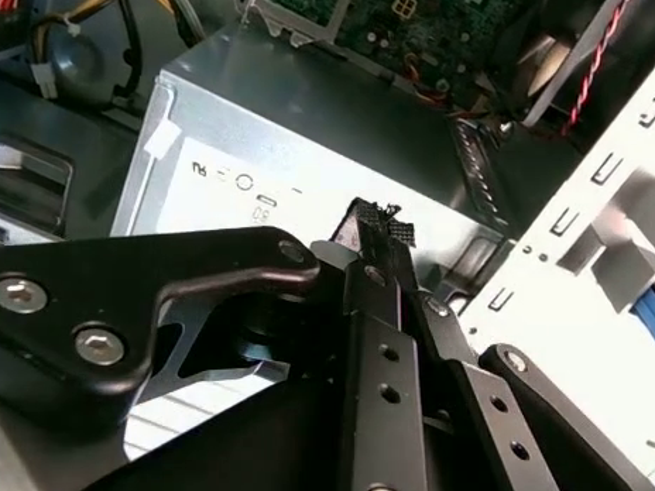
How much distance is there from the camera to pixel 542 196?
203 millimetres

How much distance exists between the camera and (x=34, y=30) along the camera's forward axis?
1.050 ft

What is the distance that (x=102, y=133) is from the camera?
0.34 m

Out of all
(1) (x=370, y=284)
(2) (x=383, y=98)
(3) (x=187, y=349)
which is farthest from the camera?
(2) (x=383, y=98)

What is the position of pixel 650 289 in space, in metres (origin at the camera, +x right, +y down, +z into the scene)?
(0.208, 0.029, 0.351)

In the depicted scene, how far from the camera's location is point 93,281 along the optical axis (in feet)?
0.27

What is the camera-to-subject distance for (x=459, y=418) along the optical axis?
9.1 cm

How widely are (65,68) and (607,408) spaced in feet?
1.57

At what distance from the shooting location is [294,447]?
0.247 feet

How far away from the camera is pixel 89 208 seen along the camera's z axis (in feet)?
0.90

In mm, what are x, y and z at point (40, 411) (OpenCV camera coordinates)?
(-35, 20, 68)

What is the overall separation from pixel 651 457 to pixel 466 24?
420 millimetres

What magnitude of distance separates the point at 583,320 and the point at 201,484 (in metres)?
0.41

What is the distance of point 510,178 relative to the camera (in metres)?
0.26

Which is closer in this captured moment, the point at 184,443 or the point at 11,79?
the point at 184,443

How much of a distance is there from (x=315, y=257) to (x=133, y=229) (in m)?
0.13

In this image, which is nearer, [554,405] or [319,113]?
[554,405]
